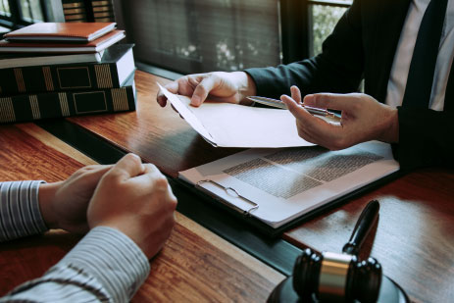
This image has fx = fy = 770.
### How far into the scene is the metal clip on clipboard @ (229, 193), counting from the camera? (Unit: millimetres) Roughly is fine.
Close to 1004 millimeters.

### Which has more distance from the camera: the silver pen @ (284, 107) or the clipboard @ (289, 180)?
The silver pen is more distant.

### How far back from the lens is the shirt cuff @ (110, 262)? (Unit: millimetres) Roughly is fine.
834 millimeters.

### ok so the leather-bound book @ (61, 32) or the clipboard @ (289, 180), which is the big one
The clipboard is bigger.

